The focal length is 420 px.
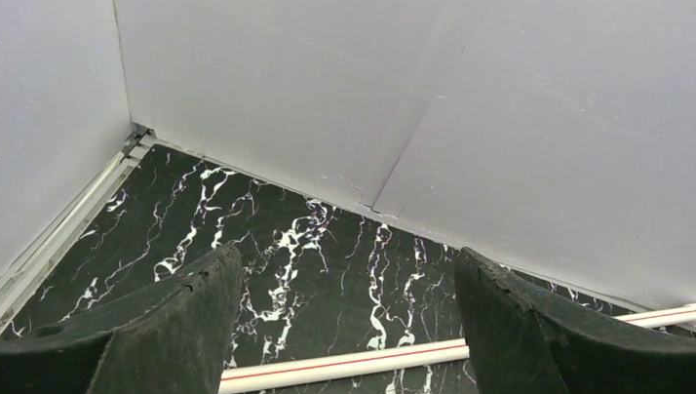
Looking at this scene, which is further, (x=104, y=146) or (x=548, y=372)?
(x=104, y=146)

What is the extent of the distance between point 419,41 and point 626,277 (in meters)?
0.53

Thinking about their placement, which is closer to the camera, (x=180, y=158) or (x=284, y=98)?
(x=284, y=98)

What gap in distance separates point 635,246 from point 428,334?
0.35m

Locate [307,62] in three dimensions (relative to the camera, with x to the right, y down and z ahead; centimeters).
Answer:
(-4.9, -16.4, 51.9)

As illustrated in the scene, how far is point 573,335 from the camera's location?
71 mm

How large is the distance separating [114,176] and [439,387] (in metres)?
0.53

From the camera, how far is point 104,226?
0.53 meters

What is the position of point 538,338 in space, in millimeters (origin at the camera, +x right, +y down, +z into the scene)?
(38, 28, 81)

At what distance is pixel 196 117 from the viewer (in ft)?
2.03

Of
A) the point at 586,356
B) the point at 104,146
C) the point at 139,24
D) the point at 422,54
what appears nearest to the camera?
the point at 586,356

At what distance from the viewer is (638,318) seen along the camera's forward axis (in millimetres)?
658

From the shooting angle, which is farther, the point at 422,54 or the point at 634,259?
the point at 634,259

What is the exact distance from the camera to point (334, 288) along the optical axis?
0.57 m

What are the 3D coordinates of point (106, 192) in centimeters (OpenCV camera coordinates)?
(-32.9, -0.6, 57.5)

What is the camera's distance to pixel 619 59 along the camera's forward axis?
1.458 feet

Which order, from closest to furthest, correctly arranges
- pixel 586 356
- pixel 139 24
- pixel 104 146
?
1. pixel 586 356
2. pixel 139 24
3. pixel 104 146

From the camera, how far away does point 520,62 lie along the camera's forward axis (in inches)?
18.40

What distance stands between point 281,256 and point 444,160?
26.0 cm

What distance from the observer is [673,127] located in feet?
1.59

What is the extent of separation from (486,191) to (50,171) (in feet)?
1.88

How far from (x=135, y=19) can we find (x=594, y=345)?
60.4 cm

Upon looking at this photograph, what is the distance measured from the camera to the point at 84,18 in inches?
18.74
